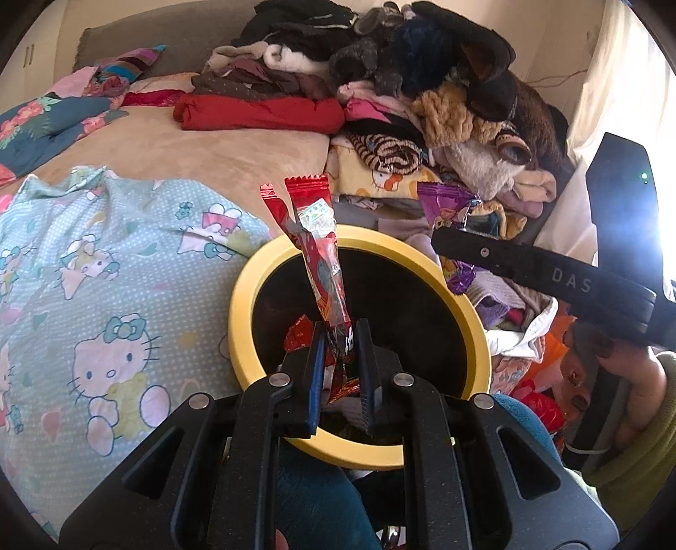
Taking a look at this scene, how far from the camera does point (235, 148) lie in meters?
0.524

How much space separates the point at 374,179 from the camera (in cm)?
78.1

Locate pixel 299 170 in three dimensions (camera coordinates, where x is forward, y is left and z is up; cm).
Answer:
(55.2, 8.6, 22.1)

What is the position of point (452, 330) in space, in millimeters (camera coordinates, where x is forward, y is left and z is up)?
(300, -145, -77)

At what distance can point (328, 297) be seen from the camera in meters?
0.106

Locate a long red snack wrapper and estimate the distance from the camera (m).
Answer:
[317, 237], 0.099 m

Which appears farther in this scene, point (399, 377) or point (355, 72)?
point (355, 72)

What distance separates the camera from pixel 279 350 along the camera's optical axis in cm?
35.6

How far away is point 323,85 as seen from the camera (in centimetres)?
73.7

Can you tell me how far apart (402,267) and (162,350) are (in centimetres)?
29.9

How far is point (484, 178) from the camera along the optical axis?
679 mm

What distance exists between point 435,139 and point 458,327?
0.620m

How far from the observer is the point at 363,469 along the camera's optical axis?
0.144m

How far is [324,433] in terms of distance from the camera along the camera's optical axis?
152 millimetres

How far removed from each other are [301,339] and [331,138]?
0.736 meters

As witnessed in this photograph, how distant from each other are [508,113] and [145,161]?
3.136 feet

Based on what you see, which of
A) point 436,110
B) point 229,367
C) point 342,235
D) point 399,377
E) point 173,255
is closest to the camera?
point 399,377

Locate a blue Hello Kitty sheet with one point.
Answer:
(106, 262)

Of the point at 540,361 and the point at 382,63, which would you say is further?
the point at 382,63
